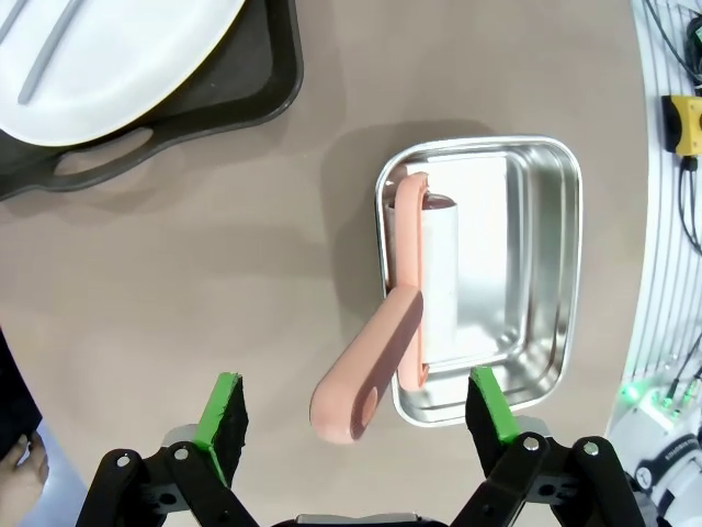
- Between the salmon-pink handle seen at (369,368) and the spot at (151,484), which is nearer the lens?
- the spot at (151,484)
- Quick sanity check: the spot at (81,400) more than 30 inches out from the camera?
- no
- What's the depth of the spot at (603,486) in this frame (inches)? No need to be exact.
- 3 inches
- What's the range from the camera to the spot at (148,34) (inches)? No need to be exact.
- 8 inches
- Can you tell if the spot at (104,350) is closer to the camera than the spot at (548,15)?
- no
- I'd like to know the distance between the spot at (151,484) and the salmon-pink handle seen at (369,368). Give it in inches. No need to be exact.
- 3 inches
